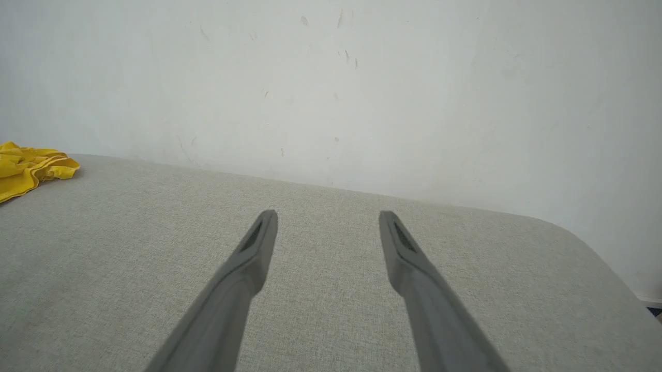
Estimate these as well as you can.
Operator: is the spot at pixel (231, 136) further away than 30 centimeters from cam
Return a boolean.
Robot: true
Operator: Out of the spot at pixel (214, 65) and the spot at pixel (126, 204), which one is the farther away?
Robot: spot at pixel (214, 65)
Operator: what is distance of the spot at pixel (280, 252) to the camera
Report lengths in centimeters. Digits only.
Robot: 30
